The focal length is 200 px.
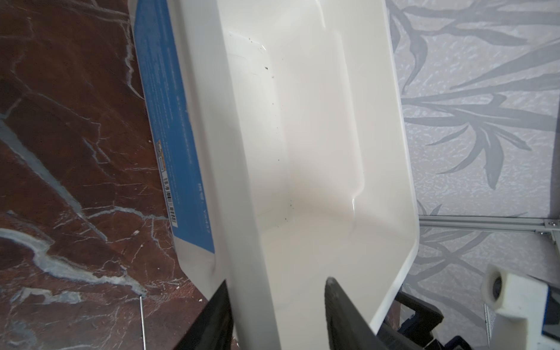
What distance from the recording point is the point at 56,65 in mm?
164

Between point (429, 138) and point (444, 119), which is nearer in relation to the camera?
point (444, 119)

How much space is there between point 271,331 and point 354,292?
0.115m

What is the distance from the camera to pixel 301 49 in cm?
27.3

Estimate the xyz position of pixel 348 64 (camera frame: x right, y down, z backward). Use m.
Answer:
(0.084, -0.126, -0.245)

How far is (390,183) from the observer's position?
0.252m

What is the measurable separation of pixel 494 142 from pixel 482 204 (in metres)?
0.264

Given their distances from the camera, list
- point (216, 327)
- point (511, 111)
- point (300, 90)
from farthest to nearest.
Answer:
point (511, 111) → point (300, 90) → point (216, 327)

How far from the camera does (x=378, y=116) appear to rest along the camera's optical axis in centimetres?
24.2

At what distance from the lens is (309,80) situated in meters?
0.281

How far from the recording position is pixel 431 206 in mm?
749

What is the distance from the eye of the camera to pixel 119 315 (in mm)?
176

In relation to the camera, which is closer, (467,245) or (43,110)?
(43,110)

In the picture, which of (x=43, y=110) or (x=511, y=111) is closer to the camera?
(x=43, y=110)

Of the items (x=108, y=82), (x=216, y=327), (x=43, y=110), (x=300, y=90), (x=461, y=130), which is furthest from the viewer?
(x=461, y=130)

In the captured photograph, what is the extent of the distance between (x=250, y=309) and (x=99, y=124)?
20.5 centimetres

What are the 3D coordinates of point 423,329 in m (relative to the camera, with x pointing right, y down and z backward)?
(0.149, 0.150, -0.208)

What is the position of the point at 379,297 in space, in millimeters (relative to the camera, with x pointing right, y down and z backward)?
(78, 90, -157)

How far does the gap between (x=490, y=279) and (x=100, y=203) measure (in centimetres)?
33.9

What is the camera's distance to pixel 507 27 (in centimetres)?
33.5

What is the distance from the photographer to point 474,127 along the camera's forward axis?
1.564 feet

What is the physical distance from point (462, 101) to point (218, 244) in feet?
1.941

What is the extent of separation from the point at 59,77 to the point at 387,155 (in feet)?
1.077
